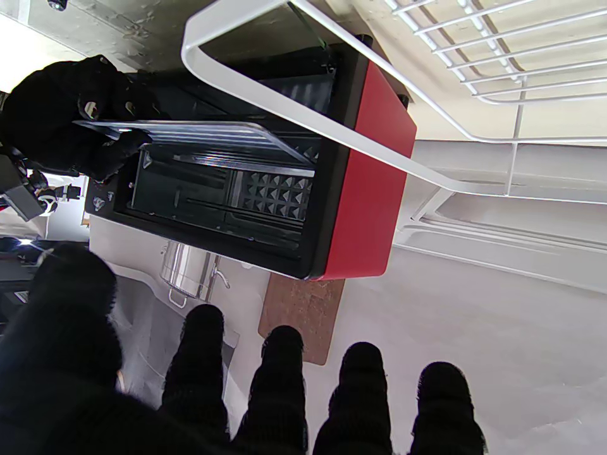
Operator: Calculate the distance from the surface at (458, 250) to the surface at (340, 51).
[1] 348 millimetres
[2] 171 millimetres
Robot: 1
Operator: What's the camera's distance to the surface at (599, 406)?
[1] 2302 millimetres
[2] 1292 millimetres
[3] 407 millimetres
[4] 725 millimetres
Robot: 3
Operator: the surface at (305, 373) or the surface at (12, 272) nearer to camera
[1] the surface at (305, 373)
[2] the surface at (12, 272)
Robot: 1
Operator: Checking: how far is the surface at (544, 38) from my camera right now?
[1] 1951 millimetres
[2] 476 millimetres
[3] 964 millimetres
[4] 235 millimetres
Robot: 4
